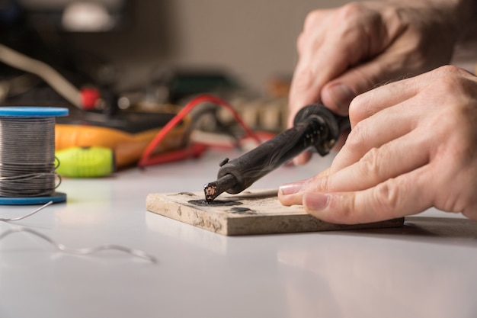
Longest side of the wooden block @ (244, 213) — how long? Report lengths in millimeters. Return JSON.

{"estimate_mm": 135}

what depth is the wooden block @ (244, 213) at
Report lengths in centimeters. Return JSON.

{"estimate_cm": 56.8}

